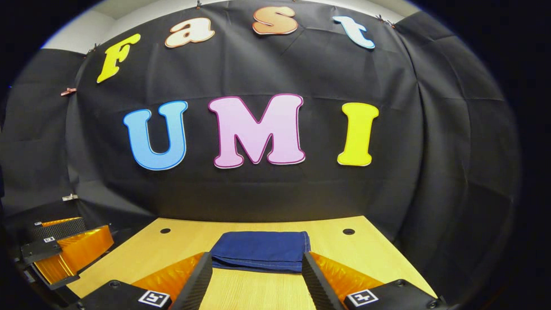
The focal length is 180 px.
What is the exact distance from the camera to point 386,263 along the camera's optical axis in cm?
41.5

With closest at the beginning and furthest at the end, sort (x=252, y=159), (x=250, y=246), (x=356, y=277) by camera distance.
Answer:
(x=356, y=277)
(x=250, y=246)
(x=252, y=159)

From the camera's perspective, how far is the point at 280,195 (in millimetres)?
744

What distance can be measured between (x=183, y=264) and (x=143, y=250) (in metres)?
0.675

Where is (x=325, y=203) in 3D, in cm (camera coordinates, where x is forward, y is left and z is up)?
(77.1, -23.3, -23.9)

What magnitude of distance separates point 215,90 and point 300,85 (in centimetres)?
33.2

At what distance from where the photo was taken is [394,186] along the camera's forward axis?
742mm

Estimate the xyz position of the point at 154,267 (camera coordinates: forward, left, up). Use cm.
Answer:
(39.4, 40.7, -42.8)

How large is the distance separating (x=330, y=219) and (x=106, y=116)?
48.84 inches

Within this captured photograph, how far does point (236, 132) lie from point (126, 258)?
2.380ft

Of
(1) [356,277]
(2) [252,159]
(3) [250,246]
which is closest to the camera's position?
(1) [356,277]

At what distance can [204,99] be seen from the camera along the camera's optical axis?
24.69 inches

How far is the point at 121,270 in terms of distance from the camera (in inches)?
12.34

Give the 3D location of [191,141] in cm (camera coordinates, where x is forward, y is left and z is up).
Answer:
(64.7, 32.5, 6.9)

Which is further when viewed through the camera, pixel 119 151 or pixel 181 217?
pixel 181 217

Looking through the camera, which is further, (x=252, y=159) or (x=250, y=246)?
(x=252, y=159)

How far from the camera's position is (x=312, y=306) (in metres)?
0.283

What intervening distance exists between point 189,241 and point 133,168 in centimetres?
46.0

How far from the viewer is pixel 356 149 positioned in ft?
2.403

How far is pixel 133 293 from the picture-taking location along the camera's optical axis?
0.134 ft

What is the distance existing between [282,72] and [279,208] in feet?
2.136

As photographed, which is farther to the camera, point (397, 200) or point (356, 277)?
point (397, 200)

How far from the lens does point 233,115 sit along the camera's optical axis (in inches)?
25.76
